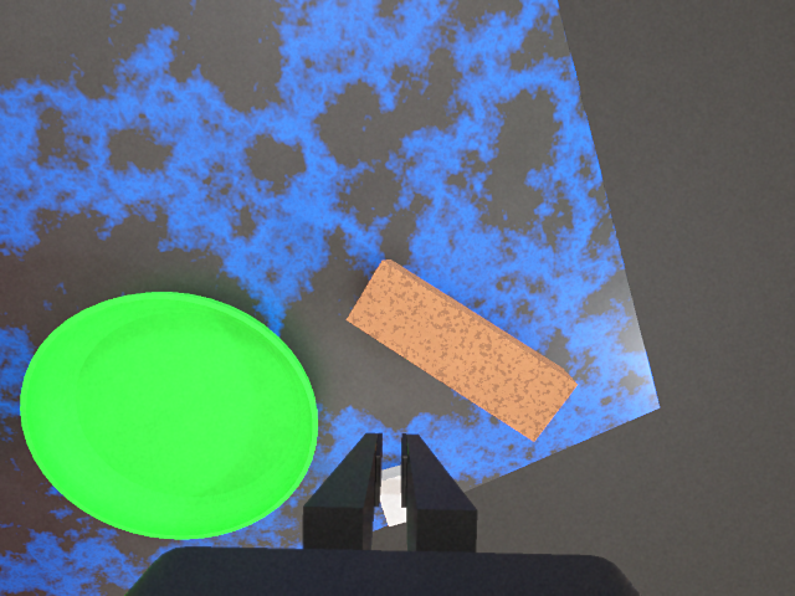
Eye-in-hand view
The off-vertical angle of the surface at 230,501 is 57°.
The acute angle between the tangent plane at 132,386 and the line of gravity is 90°.
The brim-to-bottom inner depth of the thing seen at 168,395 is 2.9 cm.
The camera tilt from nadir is 17°.
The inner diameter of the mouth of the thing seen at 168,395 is 25.4 cm.
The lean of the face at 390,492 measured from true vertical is 90°.
